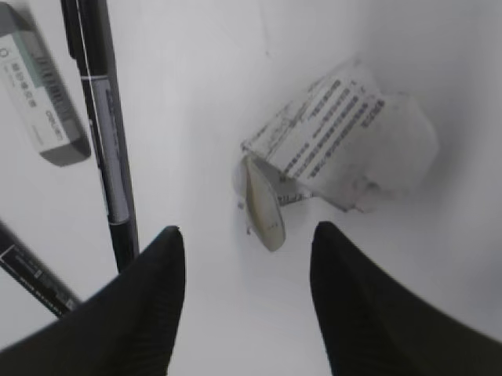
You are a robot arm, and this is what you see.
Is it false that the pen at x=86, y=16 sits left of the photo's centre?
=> No.
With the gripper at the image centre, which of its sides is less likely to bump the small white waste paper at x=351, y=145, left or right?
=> Left.
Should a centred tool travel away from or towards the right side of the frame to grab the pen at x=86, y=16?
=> Away from.
